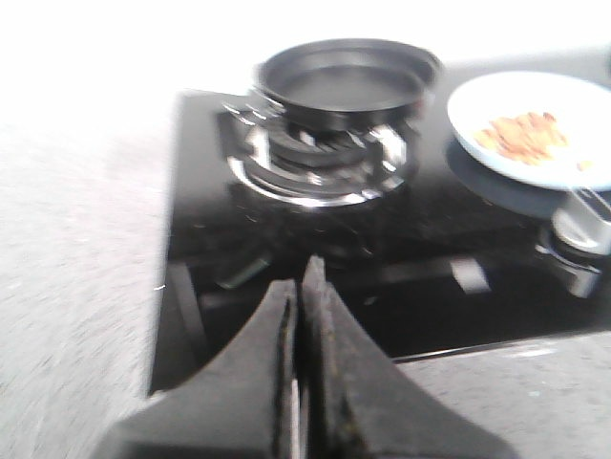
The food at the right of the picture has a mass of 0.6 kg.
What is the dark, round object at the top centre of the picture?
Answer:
A cooking pan
Please tell me the depth of pixel column 390, row 53 as seen from the camera. (in centimeters) Just the number.
Answer:
45.3
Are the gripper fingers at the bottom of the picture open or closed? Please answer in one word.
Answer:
Closed
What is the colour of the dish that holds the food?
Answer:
The dish is white.
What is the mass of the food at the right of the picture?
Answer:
0.6 kg
